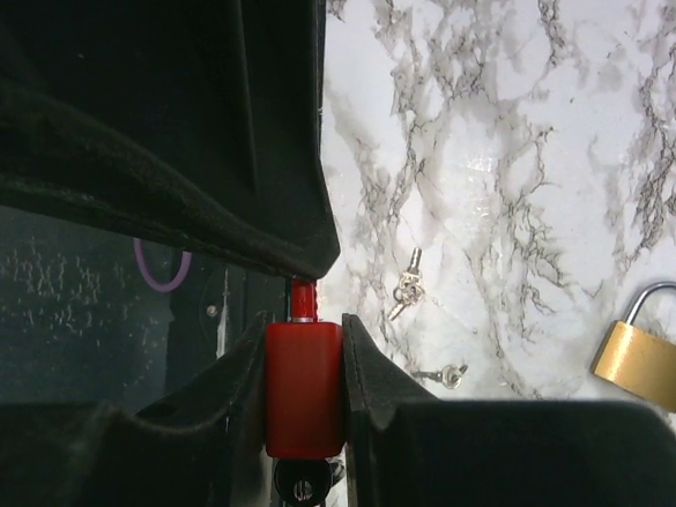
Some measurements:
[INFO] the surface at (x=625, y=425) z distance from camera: 3.2 centimeters
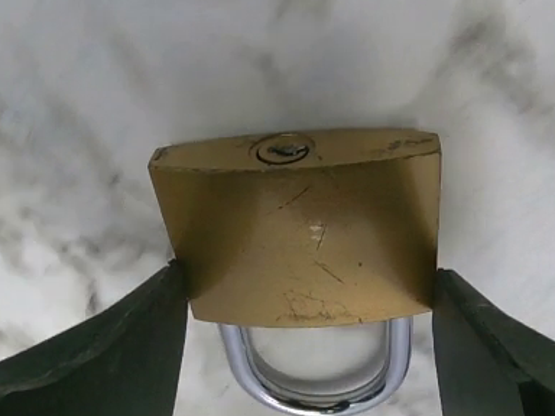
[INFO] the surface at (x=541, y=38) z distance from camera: 12.4 centimeters
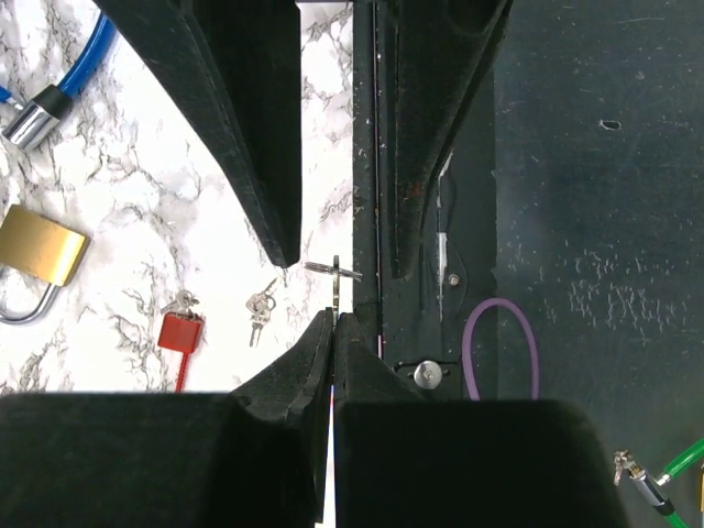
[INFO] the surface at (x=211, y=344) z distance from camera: 41.5 centimeters
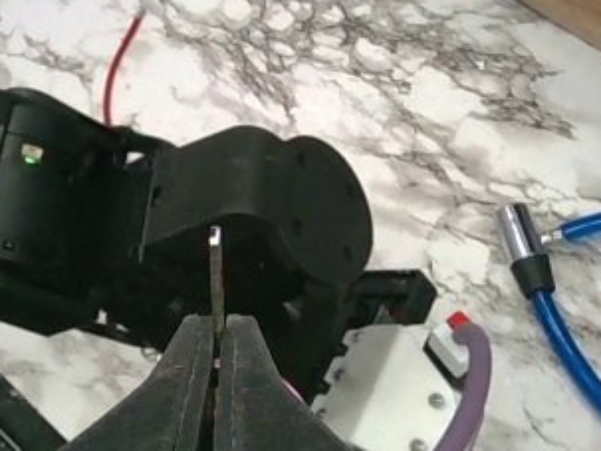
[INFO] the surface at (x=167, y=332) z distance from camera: 32.3 centimeters
